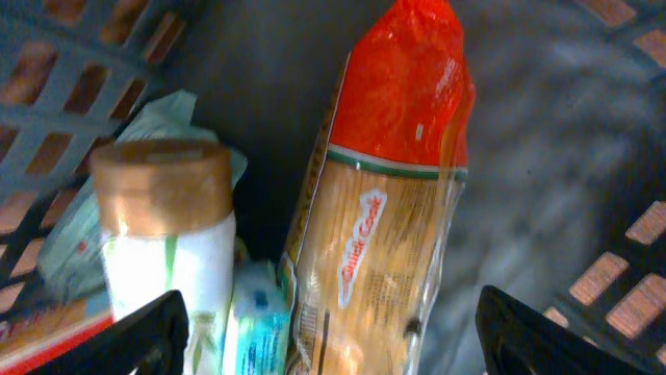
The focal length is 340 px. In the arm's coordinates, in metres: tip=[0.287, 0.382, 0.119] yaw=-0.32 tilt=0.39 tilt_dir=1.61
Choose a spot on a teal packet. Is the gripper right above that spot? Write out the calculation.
Teal packet: at (255, 328)
Where the gripper would land: (345, 265)
Offset right in the image ≈ -0.034 m
Offset up in the image ≈ -0.025 m
Image right, in the arm's axes = (cos(yaw), sin(yaw)) = (cos(-0.32), sin(-0.32)) = (0.949, -0.315)
Image up, in the arm's axes = (-sin(yaw), cos(yaw)) = (0.315, 0.949)
Move = offset right * image right + offset up * image up = -0.034 * (0.949, -0.315) + (-0.025) * (0.315, 0.949) = (-0.040, -0.013) m
New position = tip + move = (0.287, 0.382) + (-0.040, -0.013) = (0.247, 0.369) m
Length of the move = sqrt((-0.040)^2 + (-0.013)^2) = 0.042 m
Lined up (within 0.02 m)? 0.042 >= 0.02, so no
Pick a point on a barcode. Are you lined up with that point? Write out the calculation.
Barcode: at (310, 323)
Where the gripper would land: (345, 265)
Offset right in the image ≈ -0.014 m
Offset up in the image ≈ -0.026 m
Image right, in the arm's axes = (cos(yaw), sin(yaw)) = (cos(-0.32), sin(-0.32)) = (0.949, -0.315)
Image up, in the arm's axes = (-sin(yaw), cos(yaw)) = (0.315, 0.949)
Move = offset right * image right + offset up * image up = -0.014 * (0.949, -0.315) + (-0.026) * (0.315, 0.949) = (-0.021, -0.020) m
New position = tip + move = (0.287, 0.382) + (-0.021, -0.020) = (0.266, 0.362) m
Length of the move = sqrt((-0.021)^2 + (-0.020)^2) = 0.029 m
Lined up (within 0.02 m)? 0.029 >= 0.02, so no
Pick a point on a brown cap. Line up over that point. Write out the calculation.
Brown cap: at (167, 229)
Where the gripper would land: (345, 265)
Offset right in the image ≈ -0.059 m
Offset up in the image ≈ 0.016 m
Image right, in the arm's axes = (cos(yaw), sin(yaw)) = (cos(-0.32), sin(-0.32)) = (0.949, -0.315)
Image up, in the arm's axes = (-sin(yaw), cos(yaw)) = (0.315, 0.949)
Move = offset right * image right + offset up * image up = -0.059 * (0.949, -0.315) + 0.016 * (0.315, 0.949) = (-0.051, 0.034) m
New position = tip + move = (0.287, 0.382) + (-0.051, 0.034) = (0.236, 0.416) m
Length of the move = sqrt((-0.051)^2 + 0.034^2) = 0.061 m
Lined up already (within 0.02 m)? 0.061 >= 0.02, so no
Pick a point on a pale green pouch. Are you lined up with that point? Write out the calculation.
Pale green pouch: at (171, 119)
Where the gripper would land: (345, 265)
Offset right in the image ≈ -0.099 m
Offset up in the image ≈ 0.061 m
Image right, in the arm's axes = (cos(yaw), sin(yaw)) = (cos(-0.32), sin(-0.32)) = (0.949, -0.315)
Image up, in the arm's axes = (-sin(yaw), cos(yaw)) = (0.315, 0.949)
Move = offset right * image right + offset up * image up = -0.099 * (0.949, -0.315) + 0.061 * (0.315, 0.949) = (-0.075, 0.089) m
New position = tip + move = (0.287, 0.382) + (-0.075, 0.089) = (0.212, 0.471) m
Length of the move = sqrt((-0.075)^2 + 0.089^2) = 0.116 m
Lined up (within 0.02 m)? 0.116 >= 0.02, so no
